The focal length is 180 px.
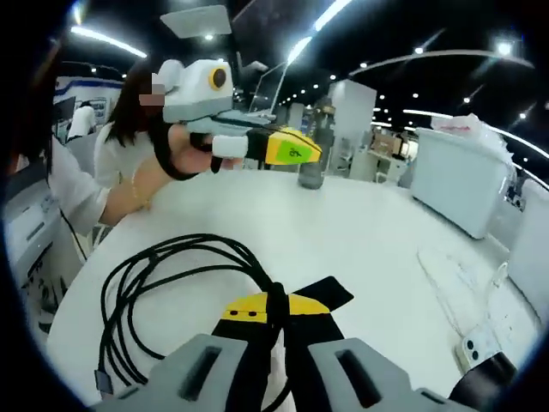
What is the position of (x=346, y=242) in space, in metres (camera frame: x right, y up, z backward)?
(0.097, -0.056, -0.269)

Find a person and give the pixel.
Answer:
(102, 172)

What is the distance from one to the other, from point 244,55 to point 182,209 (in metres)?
0.991

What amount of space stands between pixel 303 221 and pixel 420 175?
573 mm

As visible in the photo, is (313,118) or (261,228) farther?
(313,118)

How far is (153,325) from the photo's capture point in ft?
0.325

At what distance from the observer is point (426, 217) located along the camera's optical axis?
43.0 centimetres

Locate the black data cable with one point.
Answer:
(169,257)

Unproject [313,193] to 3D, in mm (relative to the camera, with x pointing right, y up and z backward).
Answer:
(75, 33, -459)

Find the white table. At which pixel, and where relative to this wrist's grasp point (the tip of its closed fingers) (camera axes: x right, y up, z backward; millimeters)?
(369,232), offset (146, 8, -180)

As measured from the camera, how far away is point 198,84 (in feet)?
0.446

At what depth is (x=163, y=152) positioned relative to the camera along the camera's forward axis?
17.2 centimetres

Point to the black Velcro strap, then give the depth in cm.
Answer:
(329,293), 17.3 cm

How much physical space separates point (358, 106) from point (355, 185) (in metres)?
4.756

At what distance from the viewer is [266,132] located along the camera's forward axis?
0.157m

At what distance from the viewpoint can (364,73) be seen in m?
3.393

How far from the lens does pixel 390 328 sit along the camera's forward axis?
0.128m

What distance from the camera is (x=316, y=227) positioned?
298mm

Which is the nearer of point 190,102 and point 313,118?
point 190,102

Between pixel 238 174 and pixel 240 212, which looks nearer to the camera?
pixel 240 212

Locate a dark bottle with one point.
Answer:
(311, 165)

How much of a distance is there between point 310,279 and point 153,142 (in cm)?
24.7
